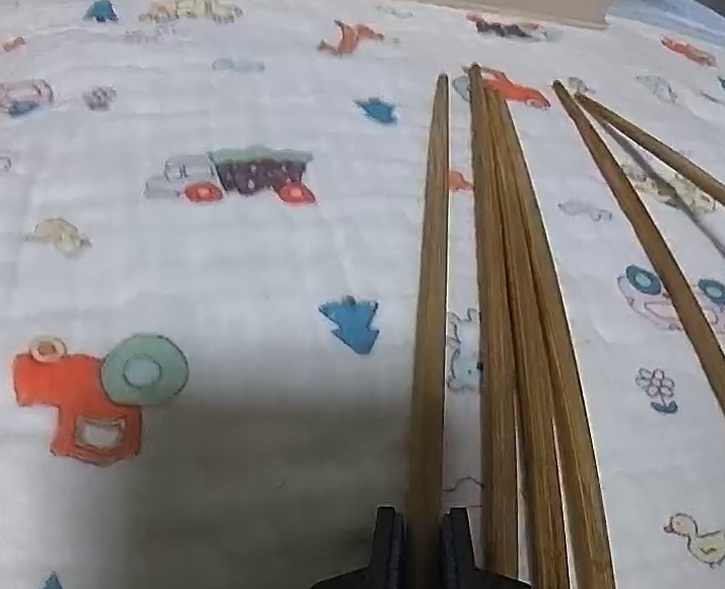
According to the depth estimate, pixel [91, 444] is 12.9 cm from the camera.
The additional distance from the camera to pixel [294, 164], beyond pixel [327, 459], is 7.0 cm.
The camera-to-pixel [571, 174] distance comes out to 23.2 cm.
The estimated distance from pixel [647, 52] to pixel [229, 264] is 32.1 cm.
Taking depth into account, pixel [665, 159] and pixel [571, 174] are 5.6 cm apart.
